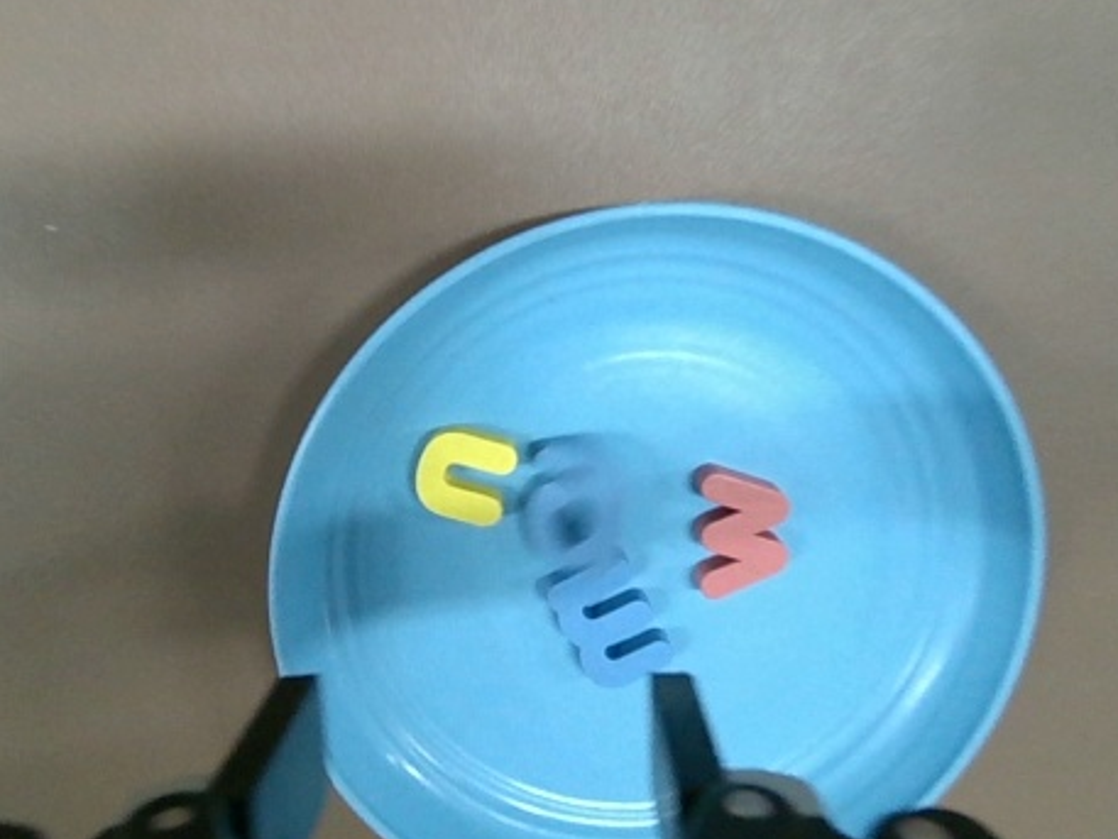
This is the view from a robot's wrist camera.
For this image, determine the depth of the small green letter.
I'd need a view that shows the small green letter, and this one doesn't.
Where in the image can you see a blue letter?
<615, 622>
How much length does the red letter have?
approx. 3.2 centimetres
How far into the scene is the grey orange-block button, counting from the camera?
I don't see any grey orange-block button in this image.
Check whether the camera can see a blue plate.
yes
